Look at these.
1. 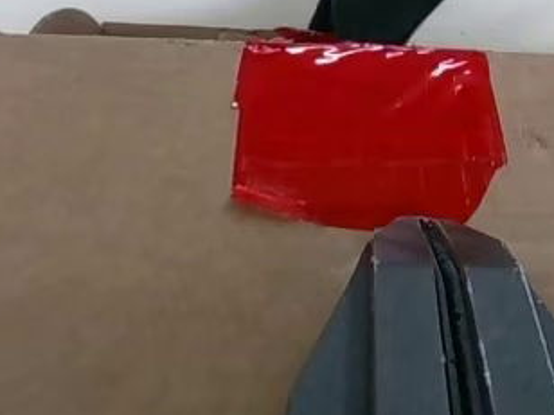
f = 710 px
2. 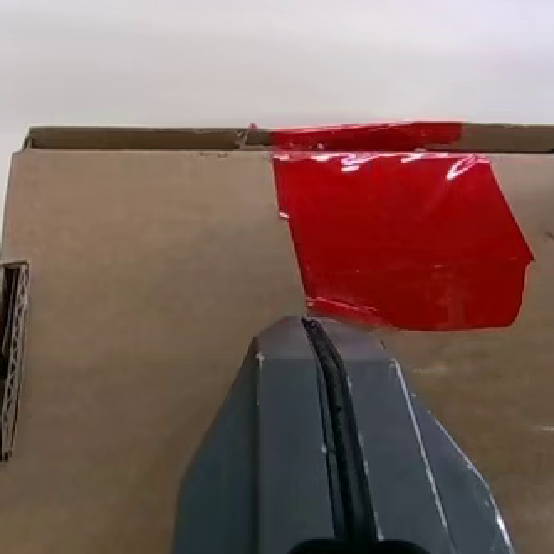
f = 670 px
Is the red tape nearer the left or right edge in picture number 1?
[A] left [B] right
B
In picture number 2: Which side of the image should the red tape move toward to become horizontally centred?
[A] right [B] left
B
